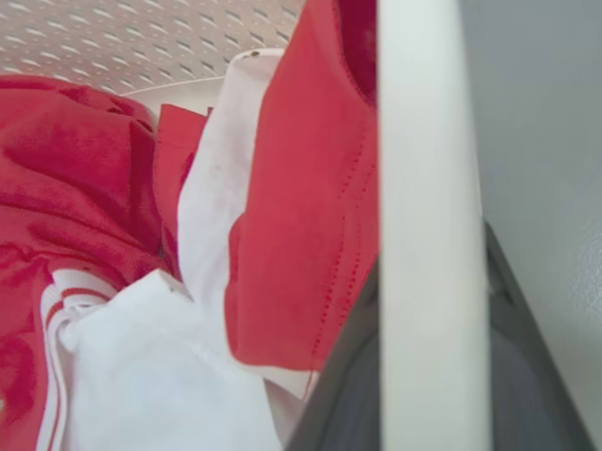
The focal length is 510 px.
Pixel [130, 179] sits 8 inches from the camera.
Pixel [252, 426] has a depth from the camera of 7 inches.
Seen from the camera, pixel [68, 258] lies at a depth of 7 inches.
